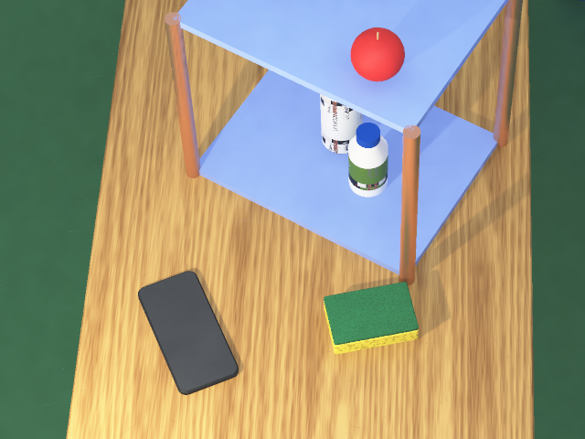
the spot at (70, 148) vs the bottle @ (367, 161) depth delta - 1.3 meters
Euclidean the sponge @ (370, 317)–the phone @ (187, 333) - 0.2 meters
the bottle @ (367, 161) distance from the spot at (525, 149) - 0.2 meters
